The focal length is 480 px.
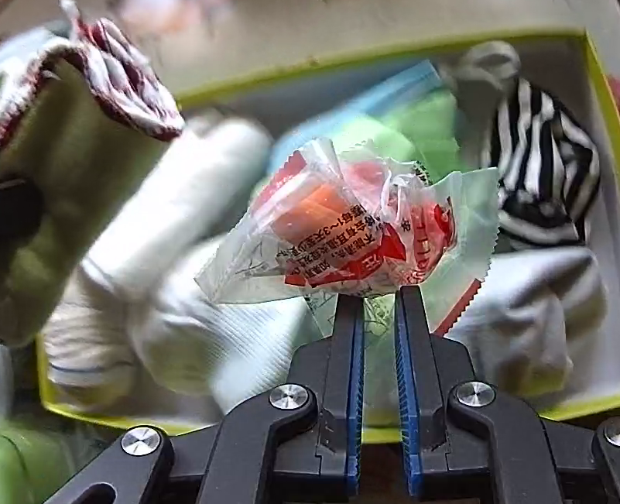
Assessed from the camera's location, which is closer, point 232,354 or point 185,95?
point 232,354

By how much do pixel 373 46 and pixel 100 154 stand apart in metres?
0.157

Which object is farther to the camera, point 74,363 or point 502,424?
point 74,363

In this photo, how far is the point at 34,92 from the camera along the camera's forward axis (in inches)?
4.71

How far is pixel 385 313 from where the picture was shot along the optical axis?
11.9 centimetres

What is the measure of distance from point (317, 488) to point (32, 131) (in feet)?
0.399

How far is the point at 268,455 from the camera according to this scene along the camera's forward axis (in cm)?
7.1

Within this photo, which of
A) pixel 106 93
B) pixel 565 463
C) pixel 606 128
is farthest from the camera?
pixel 606 128

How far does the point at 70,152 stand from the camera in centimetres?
12.6

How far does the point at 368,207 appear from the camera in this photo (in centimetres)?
10.4

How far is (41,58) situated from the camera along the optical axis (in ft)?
0.390

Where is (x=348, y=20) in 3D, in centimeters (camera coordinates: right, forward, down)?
(1.9, 23.2, -12.3)

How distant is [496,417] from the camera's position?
0.243 ft

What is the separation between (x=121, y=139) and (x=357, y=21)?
0.531 ft

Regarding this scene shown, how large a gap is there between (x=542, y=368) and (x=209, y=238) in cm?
14.4

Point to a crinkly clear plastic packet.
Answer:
(351,234)

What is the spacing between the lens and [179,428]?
8.02 inches

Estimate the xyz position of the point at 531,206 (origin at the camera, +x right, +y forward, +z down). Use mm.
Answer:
(79, 157, -15)
